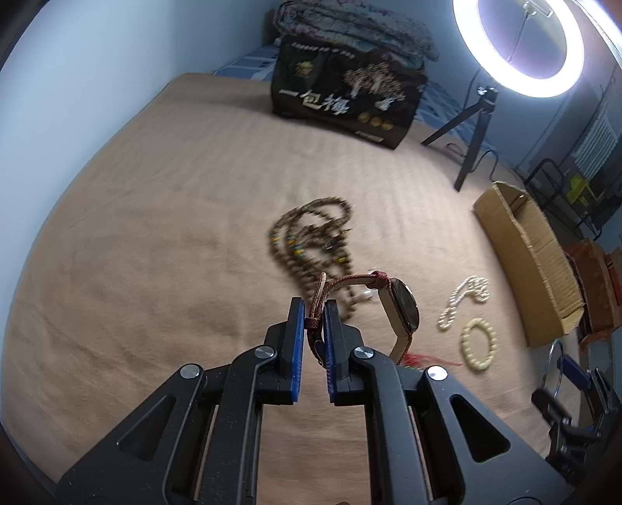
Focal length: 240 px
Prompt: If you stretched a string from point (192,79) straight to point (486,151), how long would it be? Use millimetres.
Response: 844

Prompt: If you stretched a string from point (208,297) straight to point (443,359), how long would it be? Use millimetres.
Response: 224

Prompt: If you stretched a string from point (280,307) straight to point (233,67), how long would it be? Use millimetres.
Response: 722

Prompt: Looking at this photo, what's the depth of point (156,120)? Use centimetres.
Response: 29.9

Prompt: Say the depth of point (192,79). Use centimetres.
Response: 39.1

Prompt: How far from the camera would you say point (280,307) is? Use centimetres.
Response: 19.0

